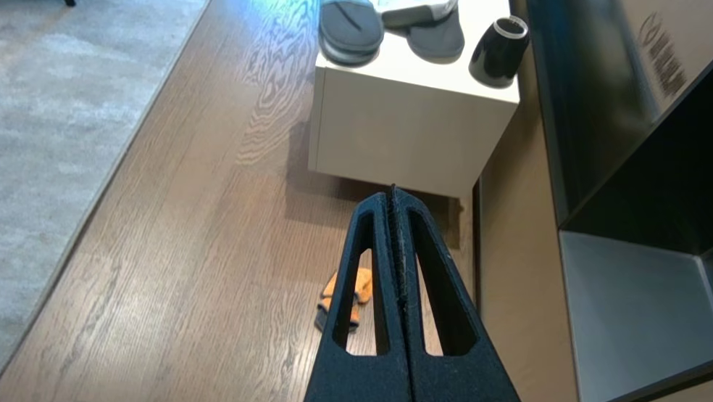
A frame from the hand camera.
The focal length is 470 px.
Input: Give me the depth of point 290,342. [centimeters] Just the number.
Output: 94.9
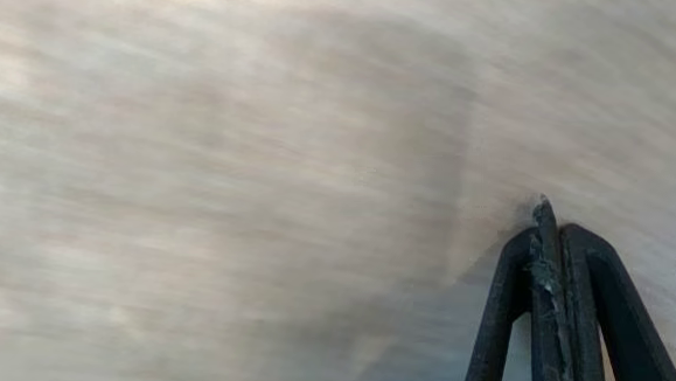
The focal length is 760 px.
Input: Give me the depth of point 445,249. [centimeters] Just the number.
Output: 11.8
